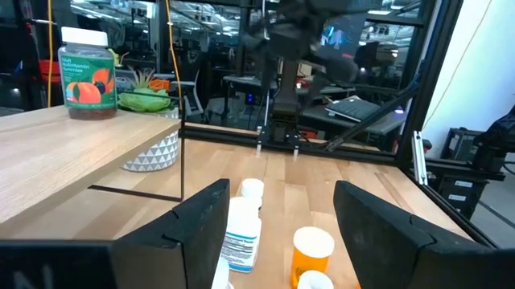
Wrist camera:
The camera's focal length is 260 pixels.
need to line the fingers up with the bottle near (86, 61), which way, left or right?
Left
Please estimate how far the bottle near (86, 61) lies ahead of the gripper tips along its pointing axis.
Approx. 24.8 cm
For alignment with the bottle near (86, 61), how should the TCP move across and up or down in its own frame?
Left: 23.1 cm / up: 4.7 cm
